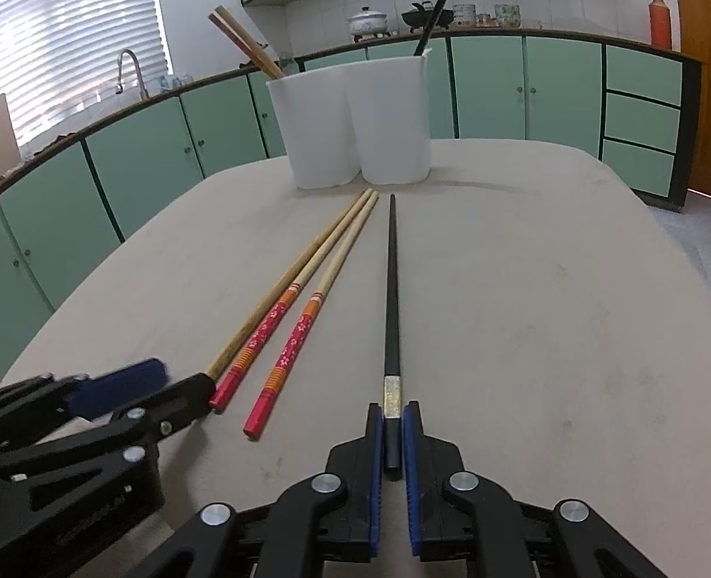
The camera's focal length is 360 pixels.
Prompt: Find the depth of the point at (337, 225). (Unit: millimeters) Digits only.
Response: 267

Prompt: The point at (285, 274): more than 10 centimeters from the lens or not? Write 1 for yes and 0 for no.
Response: 1

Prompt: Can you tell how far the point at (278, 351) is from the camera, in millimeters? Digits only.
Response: 168

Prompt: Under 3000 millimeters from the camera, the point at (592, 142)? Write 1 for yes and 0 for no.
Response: 1

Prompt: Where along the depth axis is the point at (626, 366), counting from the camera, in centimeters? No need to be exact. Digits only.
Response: 12

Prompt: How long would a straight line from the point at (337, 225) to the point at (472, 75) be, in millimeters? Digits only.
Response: 1619

